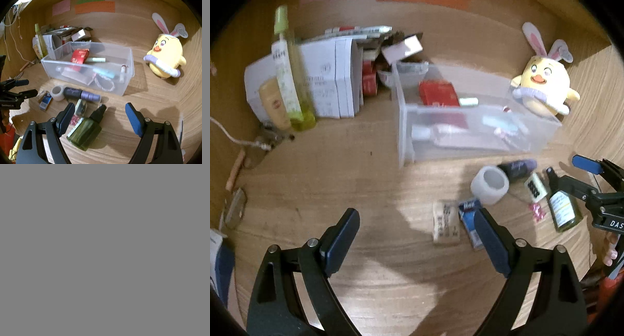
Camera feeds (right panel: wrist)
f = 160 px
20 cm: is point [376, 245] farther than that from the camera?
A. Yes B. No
B
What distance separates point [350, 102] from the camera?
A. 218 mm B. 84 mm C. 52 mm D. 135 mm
A
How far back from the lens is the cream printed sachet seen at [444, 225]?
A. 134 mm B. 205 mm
A
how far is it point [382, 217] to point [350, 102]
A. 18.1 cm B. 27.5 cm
A
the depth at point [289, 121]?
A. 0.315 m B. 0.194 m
B
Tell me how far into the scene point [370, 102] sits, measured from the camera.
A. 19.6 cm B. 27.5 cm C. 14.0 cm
B
